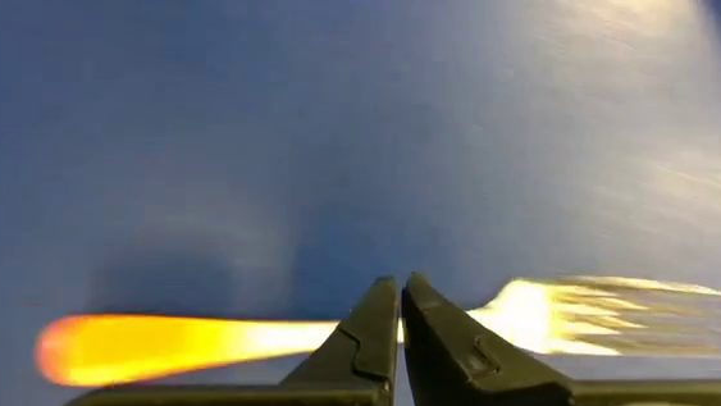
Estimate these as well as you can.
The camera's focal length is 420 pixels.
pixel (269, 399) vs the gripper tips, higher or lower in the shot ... Lower
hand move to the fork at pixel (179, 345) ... Left by 7.2 cm; down by 2.7 cm; forward by 1.7 cm
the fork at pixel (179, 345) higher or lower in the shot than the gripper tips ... Lower
